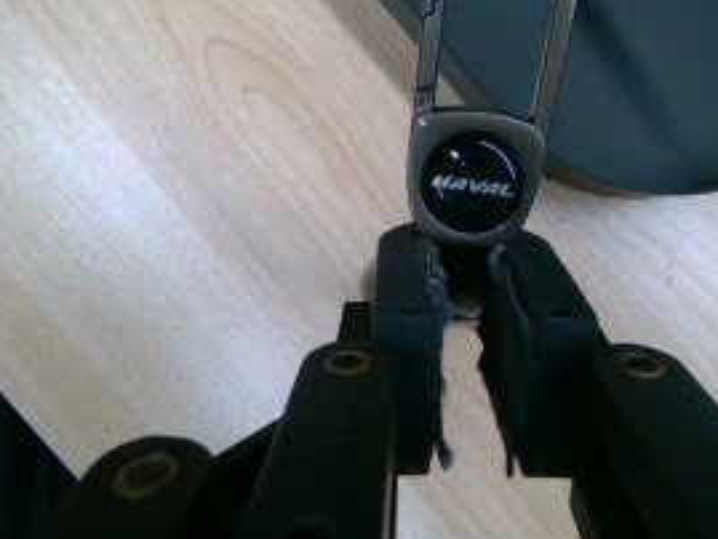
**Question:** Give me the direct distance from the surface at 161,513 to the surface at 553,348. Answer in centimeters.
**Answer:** About 4.9 cm

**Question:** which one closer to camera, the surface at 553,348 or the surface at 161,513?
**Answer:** The surface at 161,513

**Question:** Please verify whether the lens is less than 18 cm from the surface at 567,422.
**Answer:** Yes

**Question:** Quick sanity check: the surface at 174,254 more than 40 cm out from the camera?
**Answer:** No

